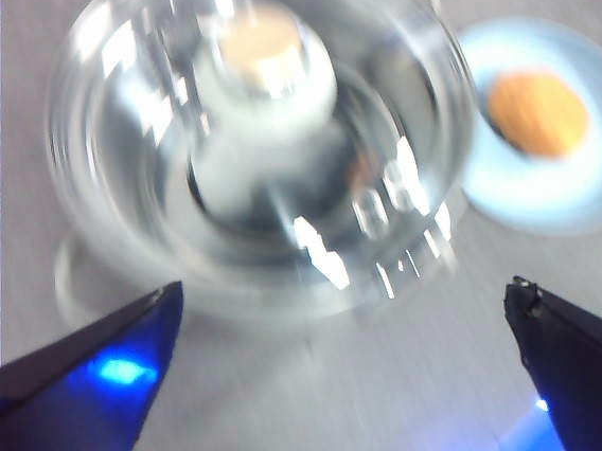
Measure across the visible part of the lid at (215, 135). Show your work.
True size ~ 24.3 cm
Edge pixels: (48, 135), (470, 135)
Apparent size = 470 - 48 = 422 px
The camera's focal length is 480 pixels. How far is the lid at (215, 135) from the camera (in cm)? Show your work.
Distance = focal length * true size / apparent size = 480 * 24.3 / 422 = 27.6 cm
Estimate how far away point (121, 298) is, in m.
0.379
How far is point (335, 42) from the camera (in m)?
0.347
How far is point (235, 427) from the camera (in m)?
0.075
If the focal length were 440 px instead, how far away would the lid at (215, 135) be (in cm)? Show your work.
Distance = focal length * true size / apparent size = 440 * 24.3 / 422 = 25.3 cm
